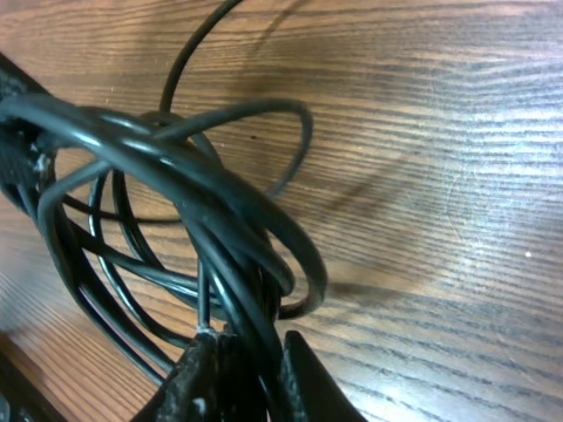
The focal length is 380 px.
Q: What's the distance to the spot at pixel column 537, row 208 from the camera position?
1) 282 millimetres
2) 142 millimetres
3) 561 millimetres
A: 2
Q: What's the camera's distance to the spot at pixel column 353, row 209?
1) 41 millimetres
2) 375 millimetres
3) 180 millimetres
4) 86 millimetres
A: 3
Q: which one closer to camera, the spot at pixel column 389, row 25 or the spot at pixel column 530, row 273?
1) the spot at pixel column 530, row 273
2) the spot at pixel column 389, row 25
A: 1
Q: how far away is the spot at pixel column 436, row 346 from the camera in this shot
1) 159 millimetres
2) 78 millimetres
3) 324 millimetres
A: 1
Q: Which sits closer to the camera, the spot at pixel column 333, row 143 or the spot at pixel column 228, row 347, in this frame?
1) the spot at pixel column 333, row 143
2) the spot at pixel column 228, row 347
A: 2
